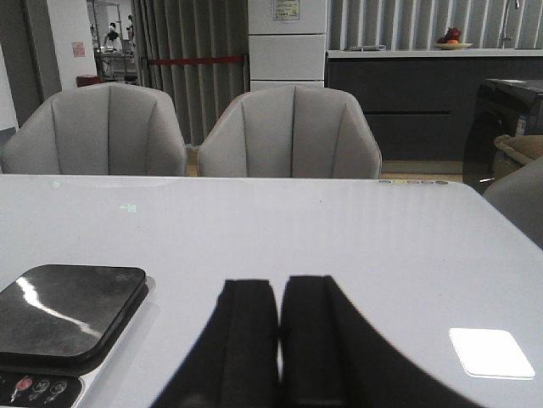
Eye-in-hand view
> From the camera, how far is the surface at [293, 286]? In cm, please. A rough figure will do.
12 cm
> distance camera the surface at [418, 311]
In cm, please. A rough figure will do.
45 cm
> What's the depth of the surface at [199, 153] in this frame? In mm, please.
1100 mm
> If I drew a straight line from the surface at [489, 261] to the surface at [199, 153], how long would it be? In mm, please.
749 mm
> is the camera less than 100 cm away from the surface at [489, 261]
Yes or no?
Yes
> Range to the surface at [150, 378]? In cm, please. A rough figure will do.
36 cm
